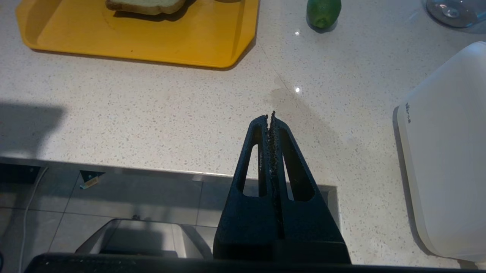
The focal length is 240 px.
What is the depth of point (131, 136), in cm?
36.6
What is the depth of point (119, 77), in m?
0.410
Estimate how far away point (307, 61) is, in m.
0.439
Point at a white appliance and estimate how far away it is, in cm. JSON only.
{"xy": [441, 115], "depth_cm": 29.4}
